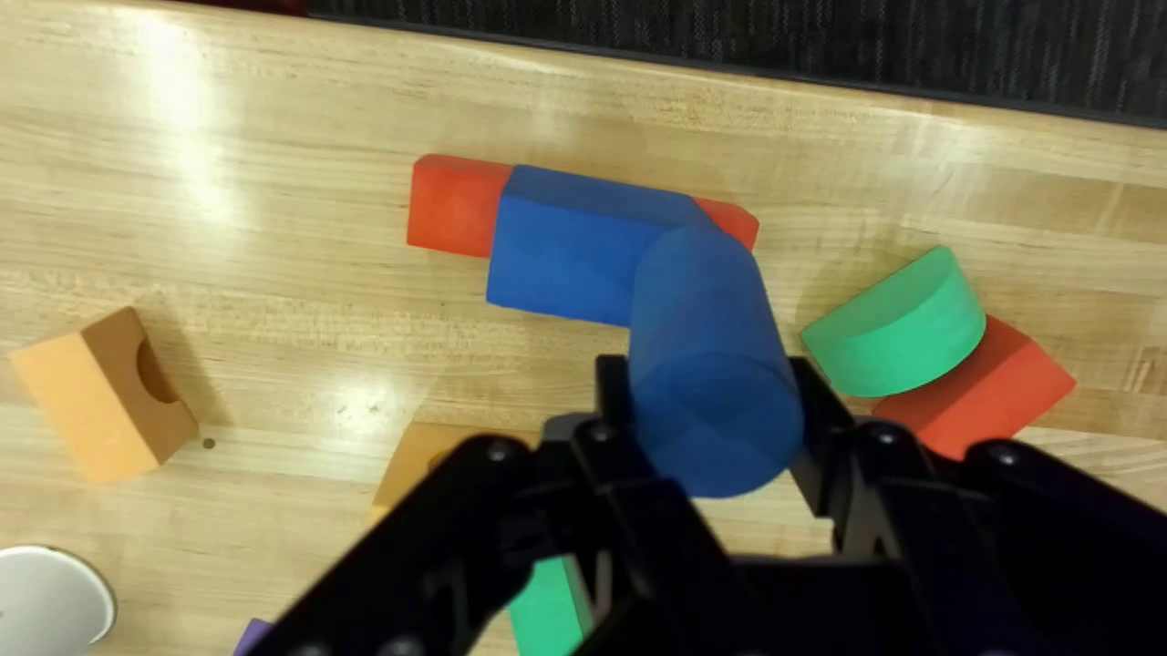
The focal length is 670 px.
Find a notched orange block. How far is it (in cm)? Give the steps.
Location: (105, 393)
Endpoints: (69, 330), (147, 472)
Span in pixels = √((147 − 69)² + (472 − 330)²) = 162 px
Actual span ≈ 7.6 cm
Distance = focal length × actual span / span in pixels = 670 × 7.6 / 162 = 31.4 cm
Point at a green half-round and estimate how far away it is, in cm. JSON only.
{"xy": [898, 329], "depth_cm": 30.0}
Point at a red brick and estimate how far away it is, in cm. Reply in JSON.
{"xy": [980, 393], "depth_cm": 31.3}
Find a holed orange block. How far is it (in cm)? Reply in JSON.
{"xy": [410, 460], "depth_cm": 32.6}
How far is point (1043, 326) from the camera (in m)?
0.343
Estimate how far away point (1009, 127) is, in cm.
30.9
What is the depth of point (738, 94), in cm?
30.4
